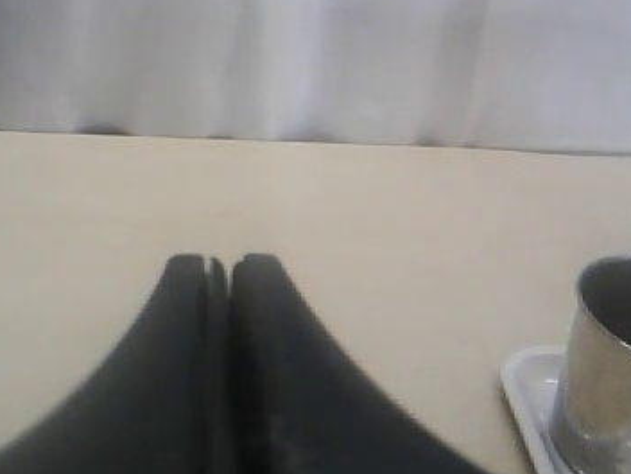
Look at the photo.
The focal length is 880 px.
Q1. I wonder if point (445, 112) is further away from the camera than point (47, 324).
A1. Yes

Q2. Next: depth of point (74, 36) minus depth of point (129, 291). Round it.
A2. About 5 inches

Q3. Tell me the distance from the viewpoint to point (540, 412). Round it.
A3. About 18 inches

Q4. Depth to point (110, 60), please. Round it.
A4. About 26 inches

